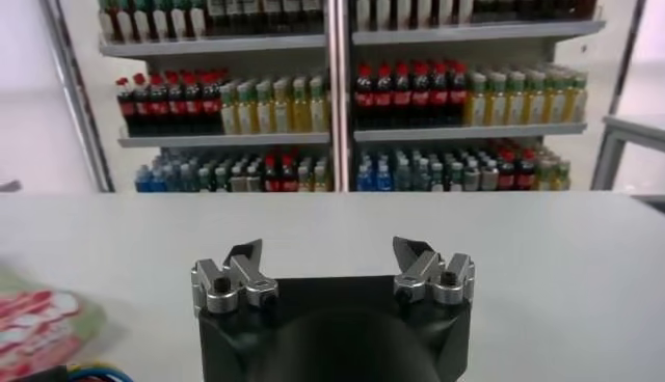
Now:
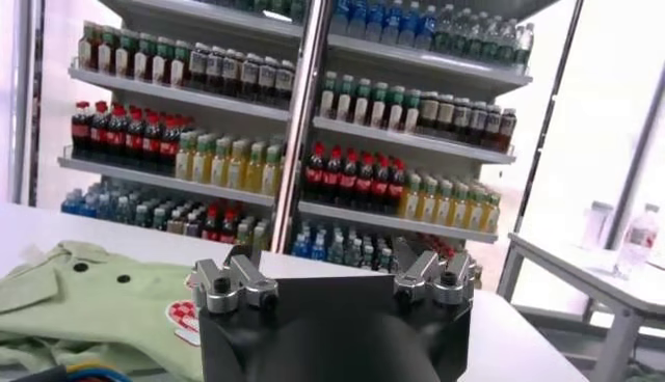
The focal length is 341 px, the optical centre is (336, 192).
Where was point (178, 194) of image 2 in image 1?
[233, 150]
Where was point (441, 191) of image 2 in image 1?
[511, 86]
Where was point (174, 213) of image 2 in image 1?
[234, 169]
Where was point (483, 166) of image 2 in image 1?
[559, 44]
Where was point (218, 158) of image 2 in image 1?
[262, 104]
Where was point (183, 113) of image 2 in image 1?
[216, 65]
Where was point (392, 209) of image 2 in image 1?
[456, 118]
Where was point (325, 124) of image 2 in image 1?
[366, 38]
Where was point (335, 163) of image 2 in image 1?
[385, 81]
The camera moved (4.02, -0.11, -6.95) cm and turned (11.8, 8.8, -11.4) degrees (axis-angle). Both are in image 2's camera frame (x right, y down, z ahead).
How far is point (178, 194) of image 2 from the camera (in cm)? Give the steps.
Same point in image 1: (233, 150)
Lens distortion: small
Corrected for the turn = (233, 150) rotated by (-11.8, -8.8, 11.4) degrees = (178, 194)
Parallax in x = 178 - 178 = 0 px, too small to triangulate
Depth ~ 163.5 cm
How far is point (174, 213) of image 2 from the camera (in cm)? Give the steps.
Same point in image 1: (234, 169)
Lens distortion: small
Corrected for the turn = (234, 169) rotated by (-11.8, -8.8, 11.4) degrees = (174, 213)
Parallax in x = 174 - 174 = 0 px, too small to triangulate
Depth ~ 142.8 cm
